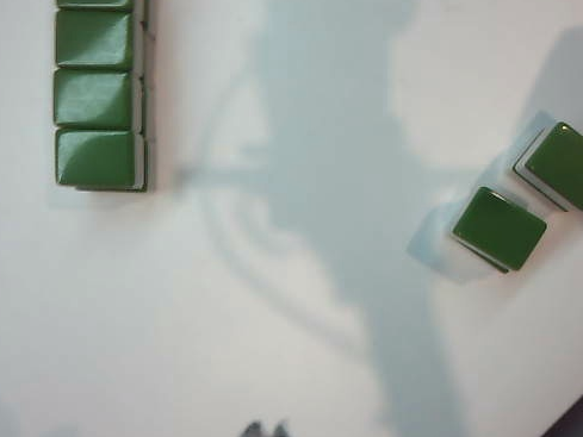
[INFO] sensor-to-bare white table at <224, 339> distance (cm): 35.5
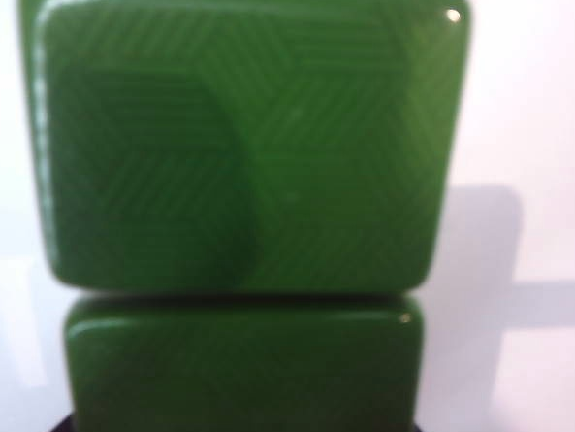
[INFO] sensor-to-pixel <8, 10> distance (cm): 8.0
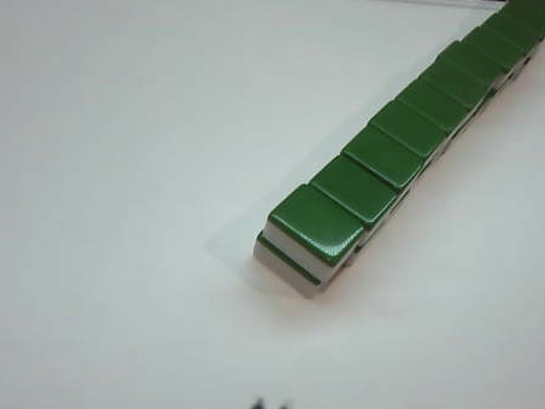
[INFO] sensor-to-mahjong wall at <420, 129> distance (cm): 34.1
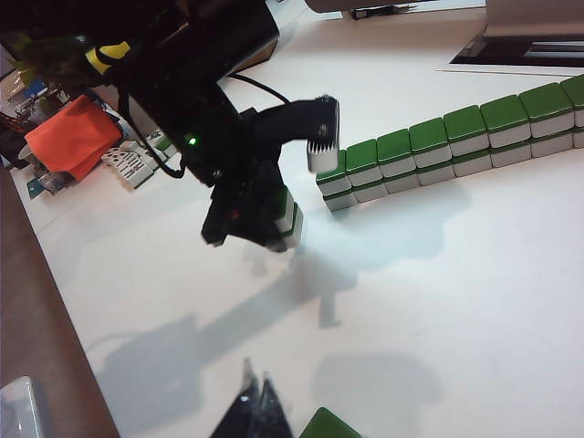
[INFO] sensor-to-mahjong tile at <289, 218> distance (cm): 36.8
